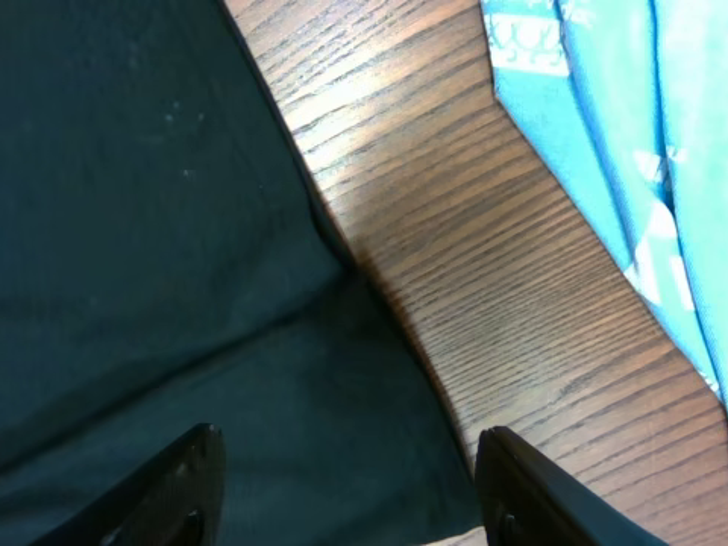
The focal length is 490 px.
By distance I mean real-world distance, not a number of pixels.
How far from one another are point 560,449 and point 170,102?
23.1 cm

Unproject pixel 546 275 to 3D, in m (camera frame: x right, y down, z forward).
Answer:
(0.077, 0.001, 0.210)

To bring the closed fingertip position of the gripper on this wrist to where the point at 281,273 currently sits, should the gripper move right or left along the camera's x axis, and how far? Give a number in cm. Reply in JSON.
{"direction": "left", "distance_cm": 3.3}

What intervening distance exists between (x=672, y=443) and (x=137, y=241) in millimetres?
259

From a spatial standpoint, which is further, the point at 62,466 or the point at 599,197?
the point at 62,466

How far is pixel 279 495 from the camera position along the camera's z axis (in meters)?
0.247

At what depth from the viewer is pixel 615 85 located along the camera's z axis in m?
0.176

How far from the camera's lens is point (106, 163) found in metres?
0.205

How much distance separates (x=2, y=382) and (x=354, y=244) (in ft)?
0.629

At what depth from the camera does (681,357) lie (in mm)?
216

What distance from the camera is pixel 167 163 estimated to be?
0.204 metres

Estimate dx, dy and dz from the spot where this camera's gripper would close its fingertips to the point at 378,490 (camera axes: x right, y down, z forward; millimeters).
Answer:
(10, 73, 147)

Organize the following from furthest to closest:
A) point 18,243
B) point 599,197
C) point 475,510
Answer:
1. point 475,510
2. point 18,243
3. point 599,197

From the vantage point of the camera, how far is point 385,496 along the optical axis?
0.242m

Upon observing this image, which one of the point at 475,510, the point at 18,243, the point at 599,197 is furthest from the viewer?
the point at 475,510

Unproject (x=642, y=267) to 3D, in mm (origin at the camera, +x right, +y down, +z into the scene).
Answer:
(108, -2, 194)

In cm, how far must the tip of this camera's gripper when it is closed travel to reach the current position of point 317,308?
12.6

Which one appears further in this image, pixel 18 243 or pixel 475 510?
pixel 475 510

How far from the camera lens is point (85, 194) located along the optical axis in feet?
0.688

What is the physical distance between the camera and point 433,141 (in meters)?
0.197

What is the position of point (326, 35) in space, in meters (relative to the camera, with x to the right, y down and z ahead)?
(-0.014, -0.091, 0.188)

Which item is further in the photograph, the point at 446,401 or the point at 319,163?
the point at 446,401

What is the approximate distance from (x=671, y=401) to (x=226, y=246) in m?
0.209

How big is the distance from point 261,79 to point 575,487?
0.587 ft

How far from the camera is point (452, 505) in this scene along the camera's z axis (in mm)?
241

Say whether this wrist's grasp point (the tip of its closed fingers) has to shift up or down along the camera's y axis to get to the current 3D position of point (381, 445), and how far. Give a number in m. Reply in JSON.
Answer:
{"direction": "down", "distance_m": 0.048}

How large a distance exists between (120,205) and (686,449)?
0.910ft
